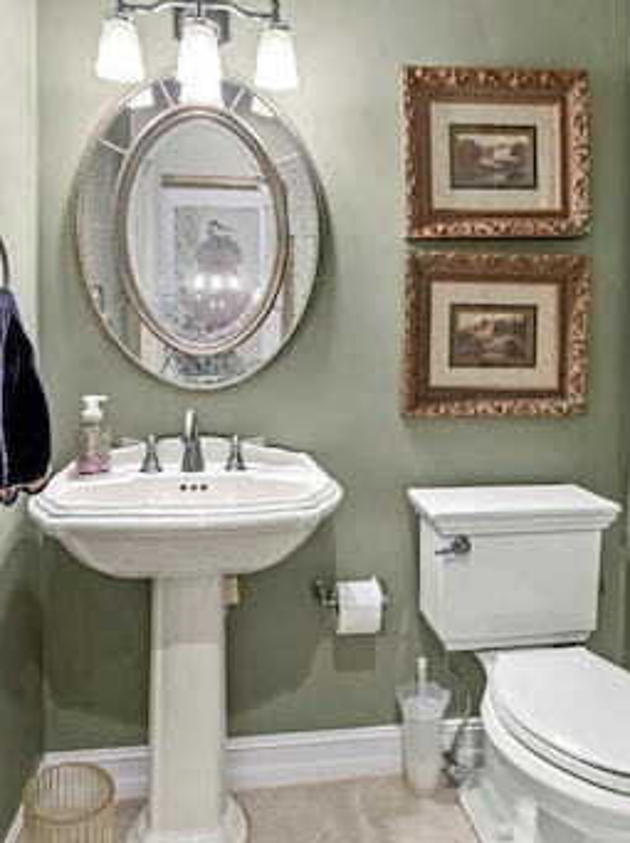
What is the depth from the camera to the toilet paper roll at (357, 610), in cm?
172.6
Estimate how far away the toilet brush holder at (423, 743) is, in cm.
176.6
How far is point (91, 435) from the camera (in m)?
1.640
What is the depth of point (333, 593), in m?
1.826
